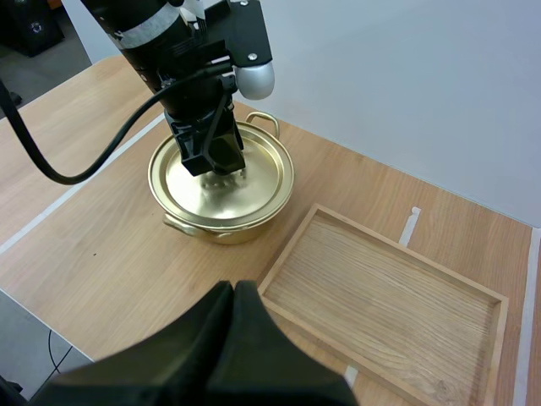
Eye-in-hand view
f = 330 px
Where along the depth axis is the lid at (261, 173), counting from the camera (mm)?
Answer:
413 mm
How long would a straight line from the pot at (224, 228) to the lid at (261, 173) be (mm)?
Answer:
93 mm
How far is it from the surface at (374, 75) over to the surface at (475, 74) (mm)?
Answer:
116 mm
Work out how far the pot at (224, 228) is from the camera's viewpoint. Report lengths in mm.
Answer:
360 mm
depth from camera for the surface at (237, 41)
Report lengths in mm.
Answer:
256 mm
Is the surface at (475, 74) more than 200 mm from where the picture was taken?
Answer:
Yes
